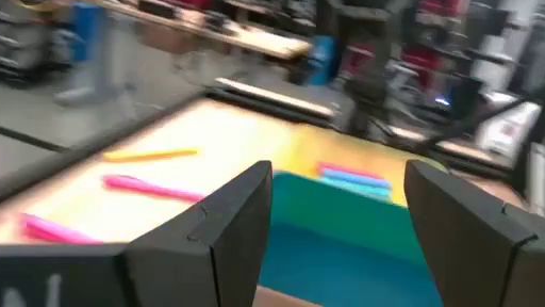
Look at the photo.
[request] Work out whether, in its camera frame, the gripper shifts up or down to point straight at the pink marker seen at (121, 182).
[reply] down
[request] In the direction the gripper is pointing, how far off is the pink marker seen at (121, 182)? No need to be exact. Write numbers in words.
[reply] two hundred eighty-six millimetres
[request] Does the pink marker seen at (121, 182) sit on the left-hand side of the gripper in this picture? True or false?
[reply] true
